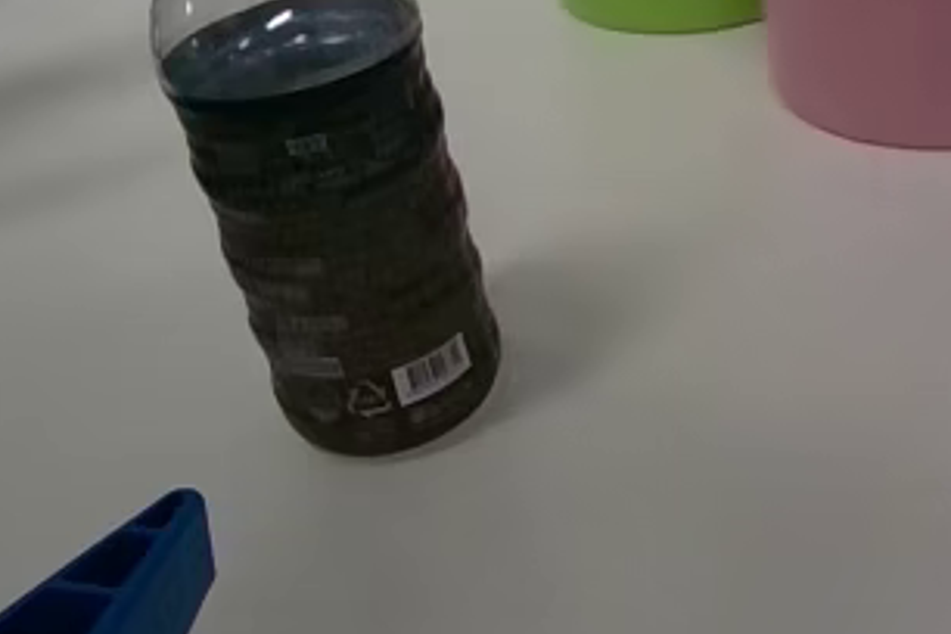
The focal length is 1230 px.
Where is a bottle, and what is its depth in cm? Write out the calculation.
Position in the image: (296, 73)
Edge pixels: (194, 158), (429, 79)
Span in pixels = √((429 - 194)² + (158 - 79)²) = 248 px
Real span ≈ 6.3 cm
Depth = focal length × real span / span in pixels = 1230 × 6.3 / 248 = 31.2 cm
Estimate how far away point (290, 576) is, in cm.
32.2
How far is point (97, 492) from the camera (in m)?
0.358
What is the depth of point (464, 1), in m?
0.672
